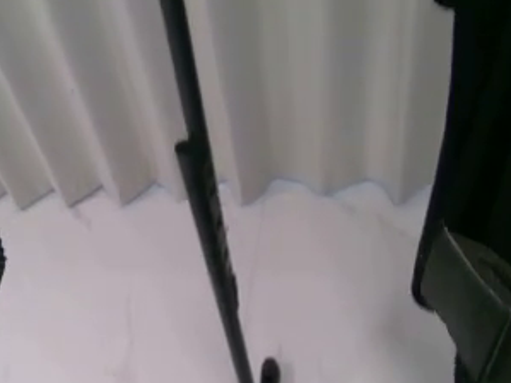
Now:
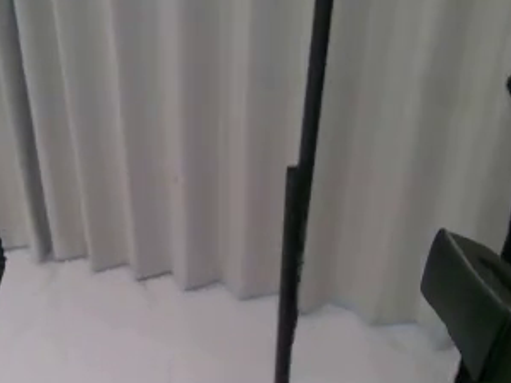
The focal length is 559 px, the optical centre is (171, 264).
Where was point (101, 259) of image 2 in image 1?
[22, 194]
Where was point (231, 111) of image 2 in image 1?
[110, 0]
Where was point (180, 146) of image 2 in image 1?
[64, 56]
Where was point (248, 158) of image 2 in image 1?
[146, 51]
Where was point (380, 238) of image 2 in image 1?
[314, 105]
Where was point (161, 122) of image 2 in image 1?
[34, 31]
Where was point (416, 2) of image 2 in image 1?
out of view
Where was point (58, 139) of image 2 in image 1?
out of view
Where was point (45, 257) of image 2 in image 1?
out of view
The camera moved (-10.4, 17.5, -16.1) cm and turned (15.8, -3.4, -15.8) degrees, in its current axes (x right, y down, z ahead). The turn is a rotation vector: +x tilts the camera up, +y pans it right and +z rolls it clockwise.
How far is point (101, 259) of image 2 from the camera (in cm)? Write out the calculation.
Same point in image 1: (22, 194)
Lens distortion: small
Corrected for the turn = (22, 194) rotated by (-15.8, 3.4, 15.8) degrees = (61, 314)
Parallax in y = 314 - 259 = 55 px
Pixels from centre = 314 - 264 = 50 px
Depth = (focal length * move down - pixels from centre * move ahead) / parallax = (559 * 17.5 - 50 * (-16.1)) / 55 = (9782.5 - (-805)) / 55 = 10587.5 / 55 = 192.5 cm
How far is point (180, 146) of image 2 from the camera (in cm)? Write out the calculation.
Same point in image 1: (64, 56)
Lens distortion: small
Corrected for the turn = (64, 56) rotated by (-15.8, 3.4, 15.8) degrees = (139, 203)
Parallax in y = 203 - 146 = 57 px
Pixels from centre = 203 - 264 = -61 px
Depth = (focal length * move down - pixels from centre * move ahead) / parallax = (559 * 17.5 - (-61) * (-16.1)) / 57 = (9782.5 - 982.1) / 57 = 8800.4 / 57 = 154.4 cm
